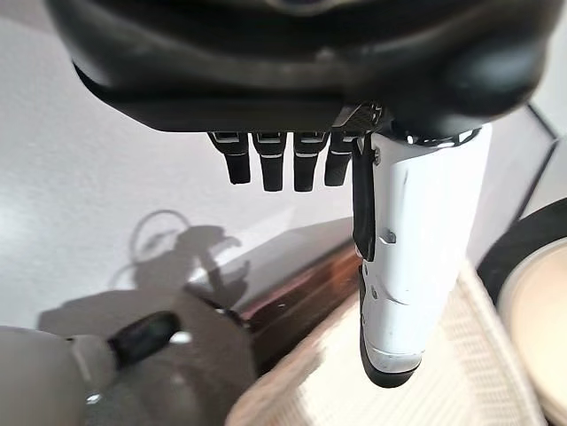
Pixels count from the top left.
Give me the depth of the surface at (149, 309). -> about 56.4 cm
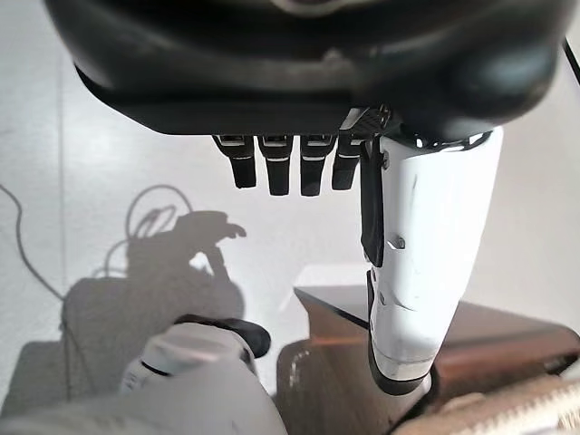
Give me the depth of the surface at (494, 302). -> about 78.0 cm
